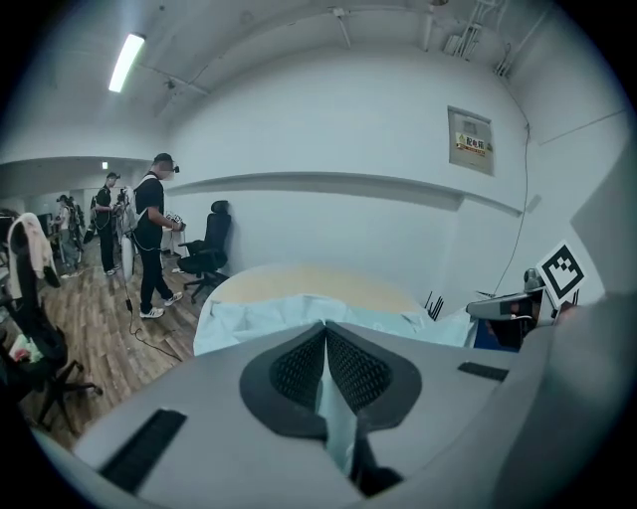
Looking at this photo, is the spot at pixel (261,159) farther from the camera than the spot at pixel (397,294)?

yes

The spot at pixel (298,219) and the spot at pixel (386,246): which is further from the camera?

spot at pixel (298,219)

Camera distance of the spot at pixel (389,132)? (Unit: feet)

3

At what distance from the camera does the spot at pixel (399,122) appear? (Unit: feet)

3

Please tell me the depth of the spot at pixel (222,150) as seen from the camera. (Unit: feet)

5

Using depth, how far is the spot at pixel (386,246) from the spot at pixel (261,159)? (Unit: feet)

5

